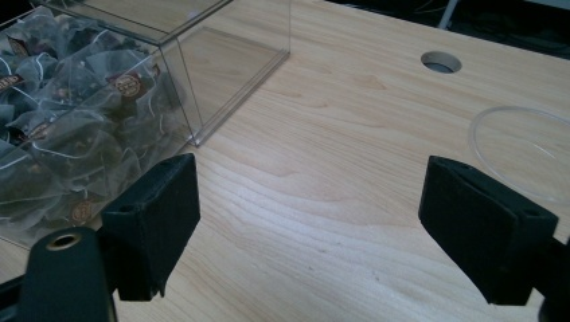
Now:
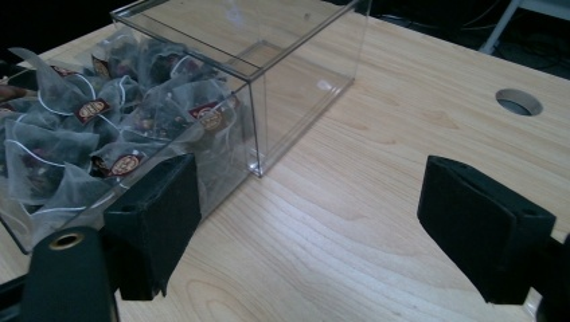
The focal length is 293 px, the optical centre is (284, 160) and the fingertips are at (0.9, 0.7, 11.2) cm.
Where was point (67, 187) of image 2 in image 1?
out of view
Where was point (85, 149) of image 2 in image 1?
[1, 121]
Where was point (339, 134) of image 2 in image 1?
[274, 103]
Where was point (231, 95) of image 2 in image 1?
[154, 67]
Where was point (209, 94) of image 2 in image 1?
[126, 63]
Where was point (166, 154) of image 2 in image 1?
[81, 118]
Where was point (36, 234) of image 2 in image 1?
out of view
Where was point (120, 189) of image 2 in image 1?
[37, 152]
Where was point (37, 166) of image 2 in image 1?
out of view
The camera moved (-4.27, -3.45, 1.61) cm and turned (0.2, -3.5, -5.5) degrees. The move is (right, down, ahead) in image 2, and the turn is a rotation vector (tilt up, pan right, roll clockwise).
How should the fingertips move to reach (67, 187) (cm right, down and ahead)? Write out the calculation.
Same point in image 1: out of view, so can't triangulate
Estimated depth ≈ 16.3 cm
Right of the camera = (x − centre x) × depth / focal length = (67 − 284) × 16.3 / 293 = -12.1 cm
Down from the camera = (y − centre y) × depth / focal length = (187 − 160) × 16.3 / 293 = 1.5 cm
Offset = (right, down, depth) − fingertips = (-12.1, 1.5, 16.3) − (0.9, 0.7, 11.2) = (-13.0, 0.8, 5.1) cm
Would closing now pinch that exact spot? no
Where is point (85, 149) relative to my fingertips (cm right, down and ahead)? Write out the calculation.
Same point in image 1: (1, 121)
Lens distortion: small
Without the rotation = (1, 121) rotated by (-0.2, 3.5, 5.5) degrees = (38, 99)
Parallax in y = 99 − 149 = -50 px
Pixels from centre = 99 − 160 = -61 px
Depth = (focal length × move down − pixels from centre × move ahead) / parallax = (293 × (-3.45) − (-61) × 1.61) / (-50) = (-1010.85 − (-98.21)) / (-50) = -912.64 / (-50) = 18.3 cm
Right of the camera = (x − centre x) × depth / focal length = (85 − 284) × 18.3 / 293 = -12.4 cm
Down from the camera = (y − centre y) × depth / focal length = (149 − 160) × 18.3 / 293 = -0.7 cm
Offset = (right, down, depth) − fingertips = (-12.4, -0.7, 18.3) − (0.9, 0.7, 11.2) = (-13.3, -1.4, 7.1) cm
Would closing now pinch that exact spot? no
